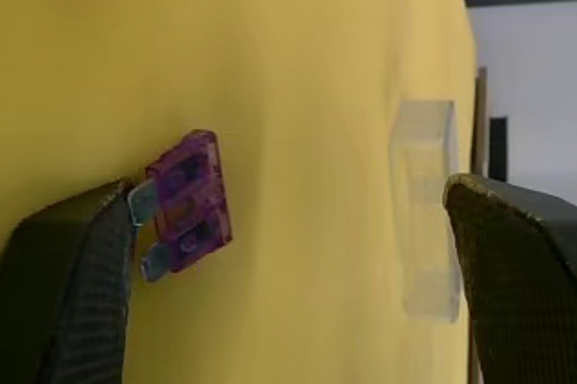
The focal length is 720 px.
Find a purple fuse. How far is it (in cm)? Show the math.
Position in the image: (179, 195)
Edge pixels: (169, 150), (188, 265)
Size in pixels = √((188 − 169)² + (265 − 150)²) = 117 px
Physical size ≈ 1.7 cm
Distance from the camera = focal length × physical size / size in pixels = 720 × 1.7 / 117 = 10.5 cm
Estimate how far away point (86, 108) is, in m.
0.095
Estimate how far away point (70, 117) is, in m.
0.091
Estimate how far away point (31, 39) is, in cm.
8.5
